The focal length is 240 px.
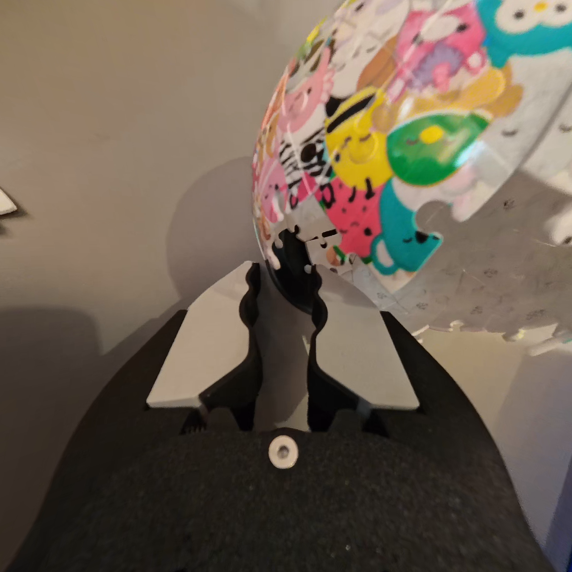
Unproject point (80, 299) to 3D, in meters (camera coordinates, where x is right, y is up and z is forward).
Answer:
(-0.101, -0.007, 0.118)

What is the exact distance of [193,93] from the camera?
15.2 centimetres

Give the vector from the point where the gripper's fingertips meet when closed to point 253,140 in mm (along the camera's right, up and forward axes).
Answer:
(-21, 87, 17)

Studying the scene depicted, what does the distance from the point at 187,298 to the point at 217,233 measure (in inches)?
1.67

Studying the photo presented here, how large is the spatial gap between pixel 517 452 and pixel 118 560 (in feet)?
0.90

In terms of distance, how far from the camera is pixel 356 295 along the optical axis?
10.1 cm

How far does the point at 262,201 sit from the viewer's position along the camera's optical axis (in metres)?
0.07

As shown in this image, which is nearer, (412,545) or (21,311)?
(412,545)

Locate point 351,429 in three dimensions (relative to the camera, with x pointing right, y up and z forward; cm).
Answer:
(1.5, -3.3, 5.6)

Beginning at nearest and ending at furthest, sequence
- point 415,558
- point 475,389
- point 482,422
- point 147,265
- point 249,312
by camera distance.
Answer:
point 415,558, point 482,422, point 249,312, point 147,265, point 475,389

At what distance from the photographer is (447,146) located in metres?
0.04

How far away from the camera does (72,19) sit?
0.445ft

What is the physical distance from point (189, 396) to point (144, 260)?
9.4cm

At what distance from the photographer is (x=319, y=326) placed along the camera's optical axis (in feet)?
0.32

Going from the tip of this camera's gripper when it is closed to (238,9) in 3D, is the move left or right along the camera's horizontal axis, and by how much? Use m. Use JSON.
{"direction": "left", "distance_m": 0.033}

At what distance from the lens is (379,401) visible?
0.205 feet

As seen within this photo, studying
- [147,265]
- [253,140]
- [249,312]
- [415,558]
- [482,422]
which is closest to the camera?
[415,558]

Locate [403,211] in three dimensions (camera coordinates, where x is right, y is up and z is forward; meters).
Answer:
(0.022, 0.014, 0.045)

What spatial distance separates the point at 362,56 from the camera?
0.152ft

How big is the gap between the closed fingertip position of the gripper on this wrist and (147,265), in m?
0.07

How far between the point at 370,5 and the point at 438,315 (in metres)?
0.07

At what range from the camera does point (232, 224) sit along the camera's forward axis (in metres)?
0.15

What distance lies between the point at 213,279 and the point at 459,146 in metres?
0.12

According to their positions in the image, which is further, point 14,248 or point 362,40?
point 14,248

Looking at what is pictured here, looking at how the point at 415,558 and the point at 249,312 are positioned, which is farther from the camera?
the point at 249,312

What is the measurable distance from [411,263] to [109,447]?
0.246ft

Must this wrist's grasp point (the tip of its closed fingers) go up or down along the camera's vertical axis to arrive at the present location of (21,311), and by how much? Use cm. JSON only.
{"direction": "down", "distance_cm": 2.2}
